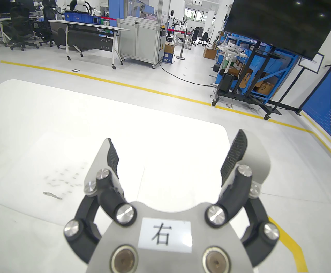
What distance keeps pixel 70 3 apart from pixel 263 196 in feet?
16.24

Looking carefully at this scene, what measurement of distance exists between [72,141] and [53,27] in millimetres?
4179

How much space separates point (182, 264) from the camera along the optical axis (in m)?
0.04

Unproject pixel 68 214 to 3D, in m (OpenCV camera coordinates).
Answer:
(-0.190, 0.160, 0.216)

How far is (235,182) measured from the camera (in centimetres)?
7.2

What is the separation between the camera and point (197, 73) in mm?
3316

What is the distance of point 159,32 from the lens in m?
2.61

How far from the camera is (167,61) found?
3.58 m

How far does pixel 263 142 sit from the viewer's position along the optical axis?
1572mm

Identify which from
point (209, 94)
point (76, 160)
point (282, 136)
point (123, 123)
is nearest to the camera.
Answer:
point (76, 160)

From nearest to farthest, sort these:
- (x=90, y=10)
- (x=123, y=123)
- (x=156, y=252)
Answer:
(x=156, y=252), (x=123, y=123), (x=90, y=10)

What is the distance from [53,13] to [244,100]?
16.175 ft

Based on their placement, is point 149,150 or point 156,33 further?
point 156,33

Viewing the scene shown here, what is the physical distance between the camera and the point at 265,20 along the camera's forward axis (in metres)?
1.41

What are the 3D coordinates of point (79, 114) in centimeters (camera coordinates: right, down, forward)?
(-30.3, -5.6, 40.9)

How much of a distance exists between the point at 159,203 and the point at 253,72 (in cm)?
284.9

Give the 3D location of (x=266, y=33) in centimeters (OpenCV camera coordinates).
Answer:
(126.8, -125.1, 148.3)

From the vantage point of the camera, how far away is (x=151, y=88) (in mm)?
2202

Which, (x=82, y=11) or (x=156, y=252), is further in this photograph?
(x=82, y=11)

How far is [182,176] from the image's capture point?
1.041 feet

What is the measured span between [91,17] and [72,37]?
24.62 inches

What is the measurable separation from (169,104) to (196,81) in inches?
53.45

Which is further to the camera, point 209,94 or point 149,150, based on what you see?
point 209,94
